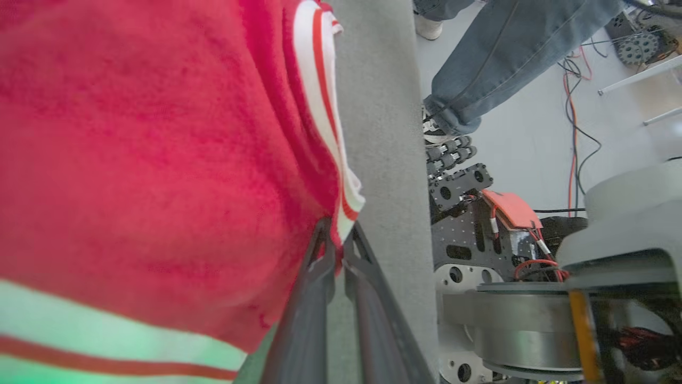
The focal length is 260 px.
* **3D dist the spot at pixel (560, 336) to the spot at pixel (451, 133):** 45.2 cm
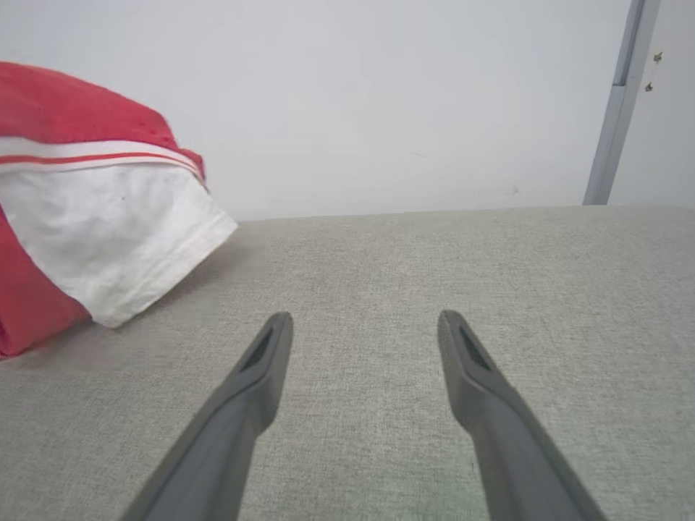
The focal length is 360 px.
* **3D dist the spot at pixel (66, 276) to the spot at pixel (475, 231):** 31.5 cm
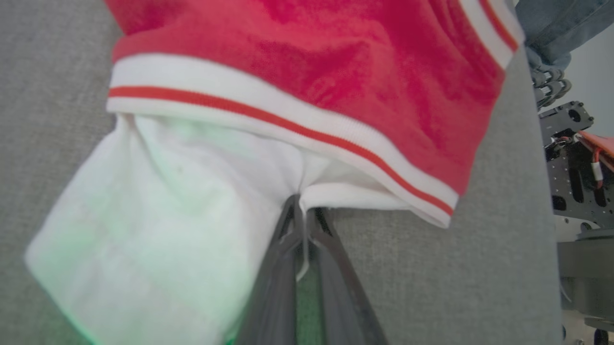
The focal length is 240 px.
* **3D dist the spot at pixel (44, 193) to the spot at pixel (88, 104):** 3.5 cm
